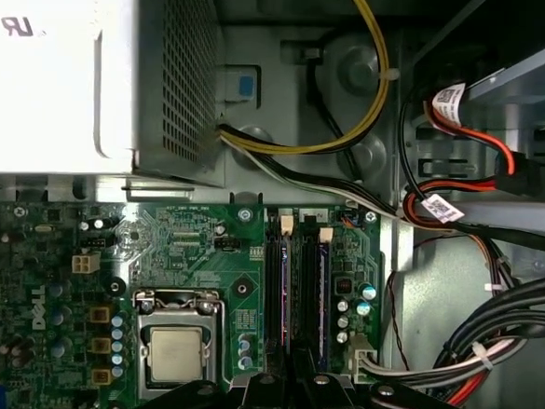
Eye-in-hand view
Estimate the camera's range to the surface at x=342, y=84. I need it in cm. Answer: 22.4 centimetres
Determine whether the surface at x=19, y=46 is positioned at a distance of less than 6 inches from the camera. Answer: yes
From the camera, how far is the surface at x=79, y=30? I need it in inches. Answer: 2.8 inches
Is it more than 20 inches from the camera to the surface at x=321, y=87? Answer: no
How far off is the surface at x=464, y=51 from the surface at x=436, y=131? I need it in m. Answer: 0.063 metres
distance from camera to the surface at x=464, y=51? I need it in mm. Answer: 164 millimetres
